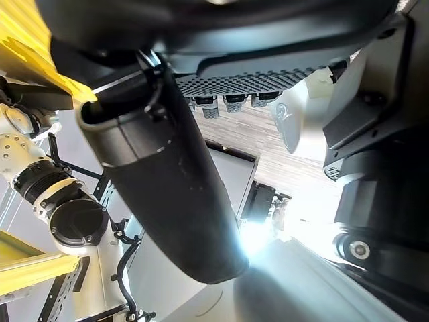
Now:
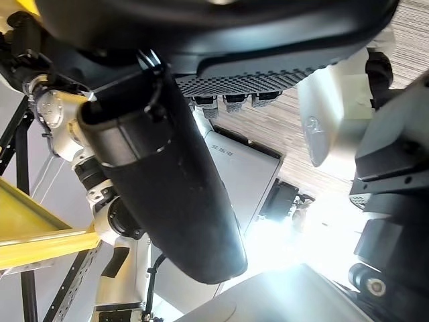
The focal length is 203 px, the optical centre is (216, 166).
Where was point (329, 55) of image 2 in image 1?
on the gripper
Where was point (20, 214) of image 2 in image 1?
out of view
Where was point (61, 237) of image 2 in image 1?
[34, 263]
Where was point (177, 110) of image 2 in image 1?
on the gripper
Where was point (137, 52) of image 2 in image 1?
on the gripper
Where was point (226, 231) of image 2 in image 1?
on the gripper
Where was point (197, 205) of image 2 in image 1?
on the gripper
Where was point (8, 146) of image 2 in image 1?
out of view
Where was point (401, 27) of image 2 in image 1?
hidden
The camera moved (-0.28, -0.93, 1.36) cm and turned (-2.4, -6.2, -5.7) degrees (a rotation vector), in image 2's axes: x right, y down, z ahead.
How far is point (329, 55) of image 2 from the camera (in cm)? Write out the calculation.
In image 1: it moves with the camera, so can't triangulate
Depth by eye ≈ 4.8 cm
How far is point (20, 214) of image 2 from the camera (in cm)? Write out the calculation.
In image 1: out of view, so can't triangulate
Depth by eye ≈ 46.5 cm
